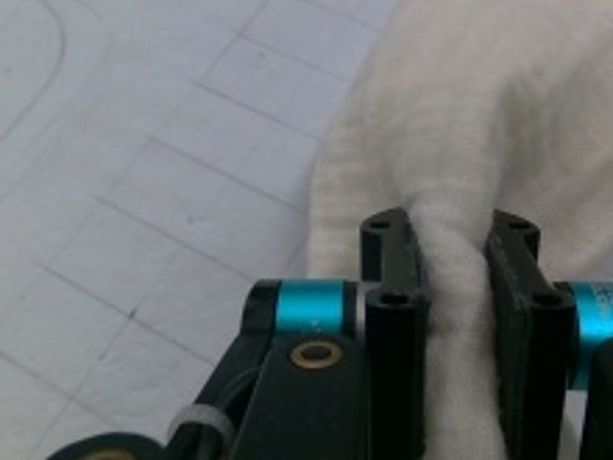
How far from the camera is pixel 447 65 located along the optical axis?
129 millimetres

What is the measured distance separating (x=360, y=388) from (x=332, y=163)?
8.2 centimetres

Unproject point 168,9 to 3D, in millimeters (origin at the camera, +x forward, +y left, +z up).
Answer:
(176, 38, 62)

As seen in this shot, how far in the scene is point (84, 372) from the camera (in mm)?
133

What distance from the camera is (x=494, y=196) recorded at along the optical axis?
0.365 feet

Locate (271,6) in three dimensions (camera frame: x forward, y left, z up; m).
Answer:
(0.174, 0.009, 0.063)

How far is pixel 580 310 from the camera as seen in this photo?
7.6 cm

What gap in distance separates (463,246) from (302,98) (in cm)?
7.6

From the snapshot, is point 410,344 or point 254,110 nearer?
point 410,344

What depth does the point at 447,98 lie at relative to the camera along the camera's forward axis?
0.120 meters

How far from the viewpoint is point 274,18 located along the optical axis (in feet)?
0.564

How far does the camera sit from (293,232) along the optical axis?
0.450 ft

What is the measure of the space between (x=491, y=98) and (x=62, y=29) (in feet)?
0.401

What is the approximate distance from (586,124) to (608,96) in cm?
1.0

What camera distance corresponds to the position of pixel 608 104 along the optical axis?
0.435 feet

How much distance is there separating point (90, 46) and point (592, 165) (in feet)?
0.440

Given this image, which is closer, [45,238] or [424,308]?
[424,308]

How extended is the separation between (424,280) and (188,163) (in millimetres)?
81

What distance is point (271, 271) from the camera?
13.7cm

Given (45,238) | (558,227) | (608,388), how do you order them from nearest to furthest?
(608,388) < (558,227) < (45,238)

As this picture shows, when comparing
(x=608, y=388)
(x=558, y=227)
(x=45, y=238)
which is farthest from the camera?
(x=45, y=238)

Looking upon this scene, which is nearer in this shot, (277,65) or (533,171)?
(533,171)

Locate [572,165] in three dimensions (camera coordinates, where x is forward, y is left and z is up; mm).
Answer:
(129, -59, 14)
